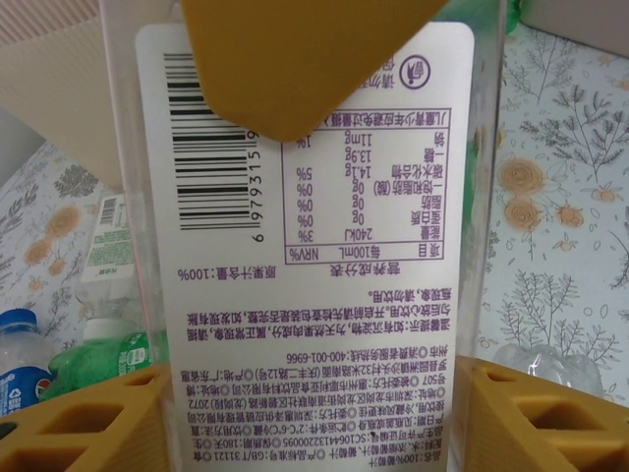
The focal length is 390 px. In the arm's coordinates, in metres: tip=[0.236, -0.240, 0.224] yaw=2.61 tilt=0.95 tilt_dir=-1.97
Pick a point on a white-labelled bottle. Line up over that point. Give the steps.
White-labelled bottle: pixel (314, 247)
Spot straight below the gripper: (318, 380)
Gap right in the picture: about 0.007 m
Gap up in the picture: about 0.016 m
Picture right, in the arm's axes = (cos(yaw), sin(yaw)) = (cos(2.61), sin(2.61)) = (-0.862, 0.507)
Picture up, in the arm's axes = (-sin(yaw), cos(yaw)) = (-0.507, -0.862)
Move = gap right * picture right + gap up * picture up = 0.007 * (-0.862, 0.507) + 0.016 * (-0.507, -0.862) = (-0.014, -0.010) m
Target = tip + move = (0.236, -0.240) + (-0.014, -0.010) = (0.222, -0.250) m
Distance to move = sqrt((-0.014)^2 + (-0.010)^2) = 0.017 m
Lined up already (within 0.02 m)? 0.017 < 0.02, so yes
